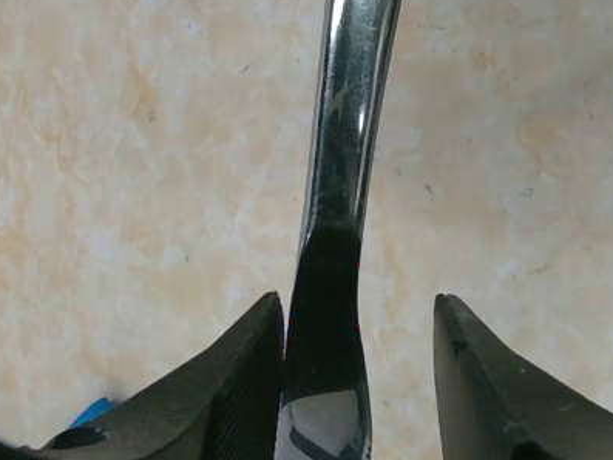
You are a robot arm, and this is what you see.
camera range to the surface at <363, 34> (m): 0.122
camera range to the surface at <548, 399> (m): 0.087
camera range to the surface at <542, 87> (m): 0.318
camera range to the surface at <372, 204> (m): 0.372
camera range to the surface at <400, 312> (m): 0.366
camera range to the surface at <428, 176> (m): 0.353
